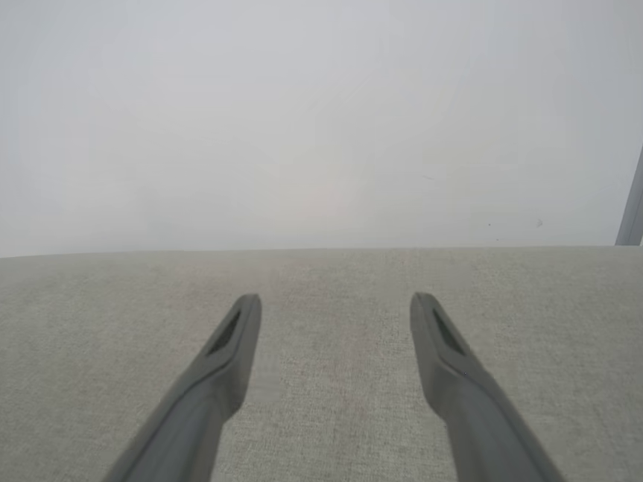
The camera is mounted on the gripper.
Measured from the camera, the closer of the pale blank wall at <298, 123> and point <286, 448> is point <286, 448>.
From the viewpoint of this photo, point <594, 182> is 45.1cm away.
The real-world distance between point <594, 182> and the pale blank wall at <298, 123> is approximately 38.5cm.
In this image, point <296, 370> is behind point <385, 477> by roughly 6.3cm.
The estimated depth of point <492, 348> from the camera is 23.0cm.
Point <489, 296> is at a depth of 27.7cm.
